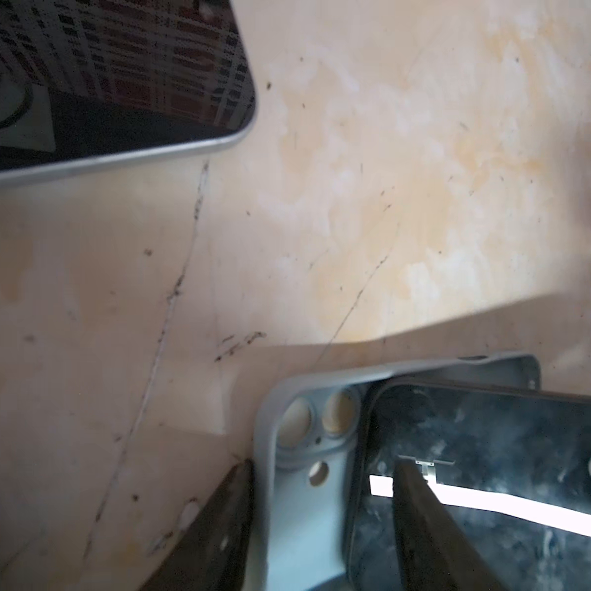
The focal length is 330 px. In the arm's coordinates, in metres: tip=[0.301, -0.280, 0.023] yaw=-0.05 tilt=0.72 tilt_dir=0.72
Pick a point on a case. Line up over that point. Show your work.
Case: at (304, 511)
Spot straight below the gripper: (304, 469)
Offset right in the image ≈ 0.000 m
Offset up in the image ≈ -0.012 m
Image right, in the arm's axes = (cos(yaw), sin(yaw)) = (cos(-0.05), sin(-0.05)) = (0.999, -0.050)
Image up, in the arm's axes = (-sin(yaw), cos(yaw)) = (0.050, 0.999)
Move = offset right × image right + offset up × image up = 0.000 × (0.999, -0.050) + (-0.012) × (0.050, 0.999) = (-0.001, -0.012) m
Goal = tip + move = (0.301, -0.280) + (-0.001, -0.012) = (0.300, -0.292) m
Distance to move = √((-0.001)² + (-0.012)²) = 0.012 m
Lined up to begin with (within 0.02 m)? 0.012 < 0.02, so yes
